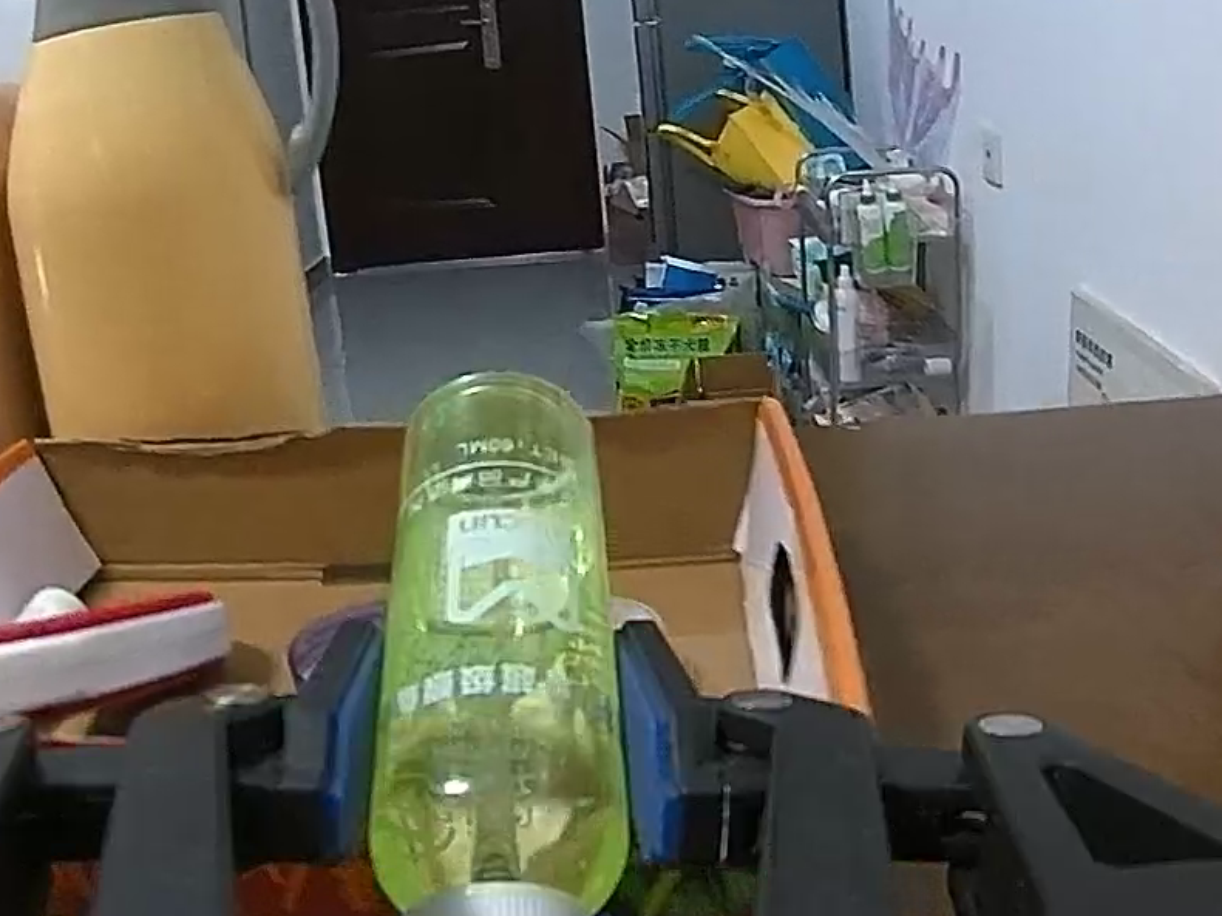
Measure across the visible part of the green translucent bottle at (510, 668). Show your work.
Actual size ≈ 2.6 cm
Endpoints: (383, 668), (614, 668)
Size in pixels = 614 − 383 = 231 px
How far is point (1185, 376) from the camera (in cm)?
106.0
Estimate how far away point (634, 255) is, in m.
3.781
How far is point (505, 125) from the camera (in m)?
4.516
